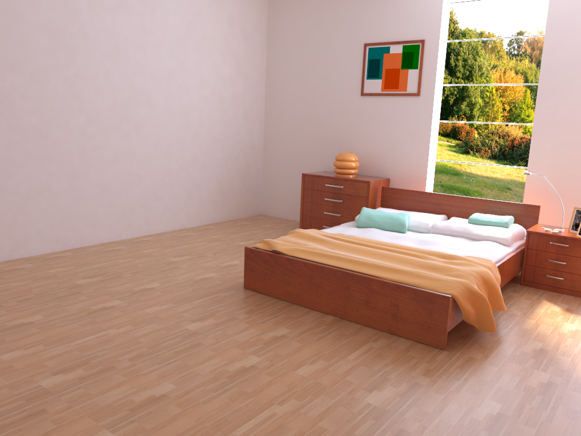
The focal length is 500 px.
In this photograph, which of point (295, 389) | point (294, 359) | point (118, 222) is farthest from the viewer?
point (118, 222)

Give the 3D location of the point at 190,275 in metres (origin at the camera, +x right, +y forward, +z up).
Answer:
(-0.74, 3.71, -0.42)

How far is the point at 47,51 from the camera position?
3898 mm

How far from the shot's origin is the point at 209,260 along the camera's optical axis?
412 centimetres

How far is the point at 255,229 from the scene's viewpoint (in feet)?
17.7

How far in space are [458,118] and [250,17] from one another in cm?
297

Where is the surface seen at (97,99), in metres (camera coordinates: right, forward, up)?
(-1.64, 4.28, 1.01)

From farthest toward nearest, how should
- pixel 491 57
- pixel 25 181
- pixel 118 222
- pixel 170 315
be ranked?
pixel 491 57, pixel 118 222, pixel 25 181, pixel 170 315

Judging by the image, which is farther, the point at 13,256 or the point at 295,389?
the point at 13,256

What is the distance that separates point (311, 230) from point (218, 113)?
221 cm

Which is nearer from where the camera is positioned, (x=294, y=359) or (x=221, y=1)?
(x=294, y=359)

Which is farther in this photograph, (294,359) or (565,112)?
(565,112)

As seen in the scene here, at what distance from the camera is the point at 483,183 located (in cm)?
657

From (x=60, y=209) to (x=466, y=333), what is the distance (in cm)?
327

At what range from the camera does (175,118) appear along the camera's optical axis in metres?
4.98

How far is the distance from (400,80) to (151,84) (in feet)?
7.84

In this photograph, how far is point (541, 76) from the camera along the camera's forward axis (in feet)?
13.7

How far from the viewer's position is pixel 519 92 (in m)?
6.20

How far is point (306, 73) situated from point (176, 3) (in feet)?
5.10

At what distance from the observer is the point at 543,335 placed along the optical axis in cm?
289

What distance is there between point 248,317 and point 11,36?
2.71 meters

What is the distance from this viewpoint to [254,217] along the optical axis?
6062 millimetres

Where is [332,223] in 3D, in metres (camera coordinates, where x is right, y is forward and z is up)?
(0.43, 5.14, -0.06)
